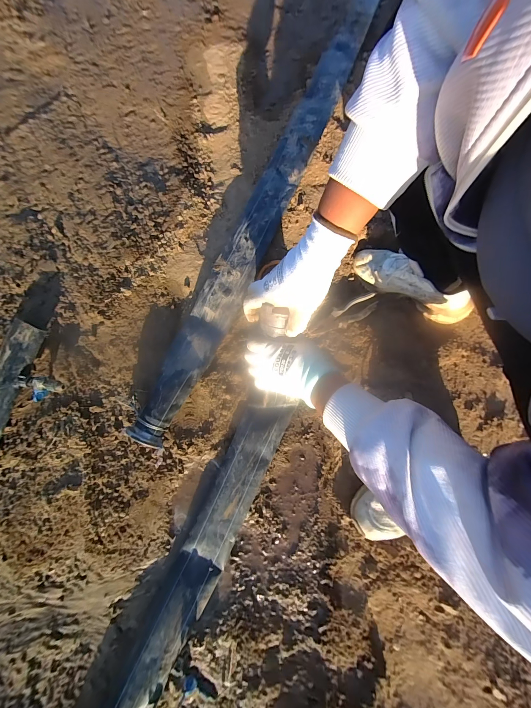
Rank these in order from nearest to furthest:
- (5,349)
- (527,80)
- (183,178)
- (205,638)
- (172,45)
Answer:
(527,80)
(205,638)
(5,349)
(183,178)
(172,45)

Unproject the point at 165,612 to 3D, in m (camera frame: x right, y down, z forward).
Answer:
(-0.187, 0.486, 0.516)

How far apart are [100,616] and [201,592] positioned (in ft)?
0.653

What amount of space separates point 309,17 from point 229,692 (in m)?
1.813

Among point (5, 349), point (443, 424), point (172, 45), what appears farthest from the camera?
point (172, 45)

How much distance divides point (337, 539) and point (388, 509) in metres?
0.370

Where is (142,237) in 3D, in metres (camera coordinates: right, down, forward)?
(-0.306, -0.289, 0.681)

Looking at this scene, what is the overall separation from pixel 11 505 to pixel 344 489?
0.680 meters

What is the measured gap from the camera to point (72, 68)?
32.31 inches

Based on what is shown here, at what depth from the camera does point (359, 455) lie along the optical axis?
0.995 ft

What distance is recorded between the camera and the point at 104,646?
521 millimetres

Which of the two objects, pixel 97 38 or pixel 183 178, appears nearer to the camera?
pixel 183 178

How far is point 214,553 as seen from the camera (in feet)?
1.788

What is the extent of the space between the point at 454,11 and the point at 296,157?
0.573 meters

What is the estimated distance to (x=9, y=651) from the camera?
1.648ft

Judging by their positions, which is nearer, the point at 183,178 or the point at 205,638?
the point at 205,638

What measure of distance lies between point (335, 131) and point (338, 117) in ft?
0.245

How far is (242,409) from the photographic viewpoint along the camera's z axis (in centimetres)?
60.4

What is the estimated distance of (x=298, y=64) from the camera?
842 mm

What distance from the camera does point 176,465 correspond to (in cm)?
58.6

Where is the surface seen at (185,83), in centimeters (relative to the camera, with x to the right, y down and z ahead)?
(-23.4, -79.0, 80.1)

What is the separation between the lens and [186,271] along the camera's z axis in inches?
26.01

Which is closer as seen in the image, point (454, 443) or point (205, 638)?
point (454, 443)
